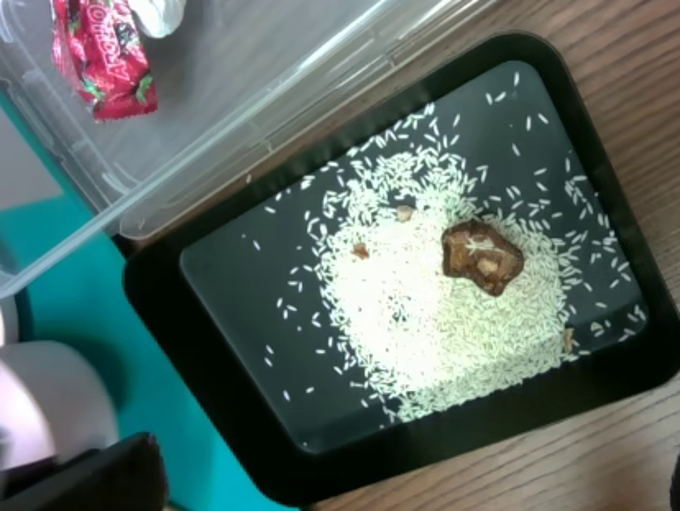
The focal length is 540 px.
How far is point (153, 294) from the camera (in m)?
0.324
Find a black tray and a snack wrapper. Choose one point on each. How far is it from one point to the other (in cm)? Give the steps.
Black tray: pixel (301, 475), depth ≈ 35.8 cm
Snack wrapper: pixel (97, 48), depth ≈ 25.2 cm
Gap in the image plane ≈ 25.6 cm
Depth gap = 35.8 − 25.2 = 10.6 cm
Total distance = √(gap in the image plane² + depth gap²) = √(25.6² + 10.6²) = 27.7 cm
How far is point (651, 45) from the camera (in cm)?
25.4
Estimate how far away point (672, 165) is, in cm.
27.0
